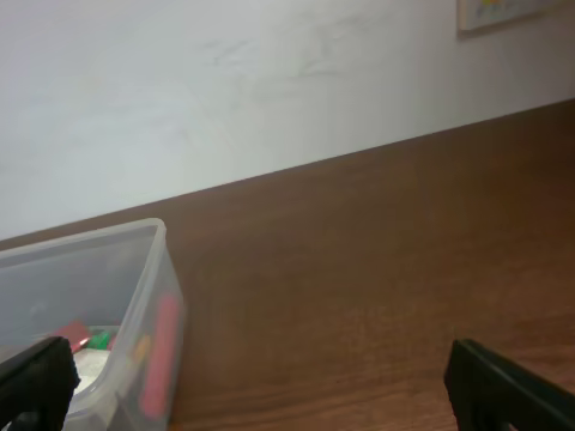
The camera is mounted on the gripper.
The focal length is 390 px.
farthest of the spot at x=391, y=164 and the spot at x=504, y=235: spot at x=391, y=164
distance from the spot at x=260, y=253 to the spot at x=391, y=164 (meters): 0.246
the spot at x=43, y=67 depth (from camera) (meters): 0.505
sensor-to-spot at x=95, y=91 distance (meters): 0.530
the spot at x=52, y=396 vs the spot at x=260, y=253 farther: spot at x=260, y=253
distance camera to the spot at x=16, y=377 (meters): 0.069
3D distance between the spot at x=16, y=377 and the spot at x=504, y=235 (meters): 0.407
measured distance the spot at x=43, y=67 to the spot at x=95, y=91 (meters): 0.072
